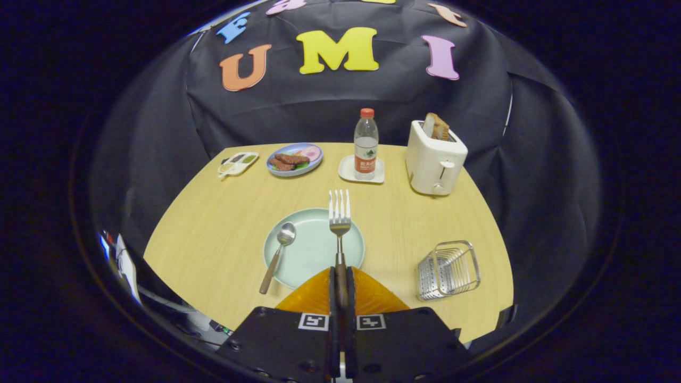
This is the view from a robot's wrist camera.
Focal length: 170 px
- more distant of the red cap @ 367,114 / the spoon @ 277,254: the red cap
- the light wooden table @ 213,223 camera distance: 390 mm
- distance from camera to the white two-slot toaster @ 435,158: 350 mm
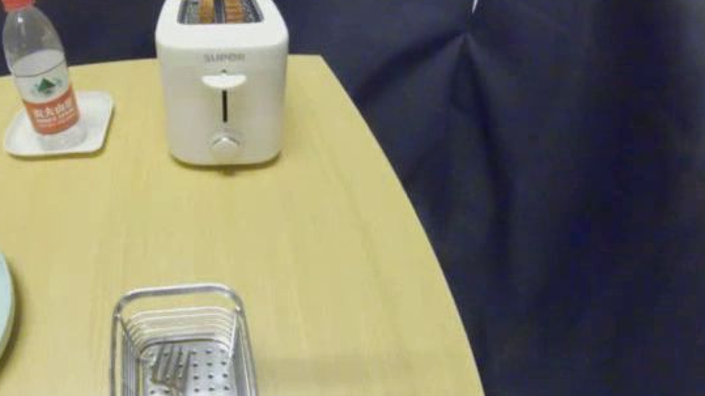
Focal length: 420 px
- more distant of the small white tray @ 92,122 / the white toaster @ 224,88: the small white tray
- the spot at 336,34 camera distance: 808 mm
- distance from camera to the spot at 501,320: 854 mm
